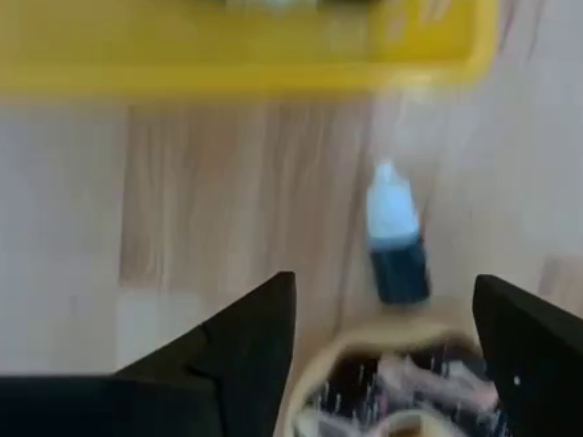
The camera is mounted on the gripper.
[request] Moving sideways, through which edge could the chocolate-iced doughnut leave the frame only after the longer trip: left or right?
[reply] Left.
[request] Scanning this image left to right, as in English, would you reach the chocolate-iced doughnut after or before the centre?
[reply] After.
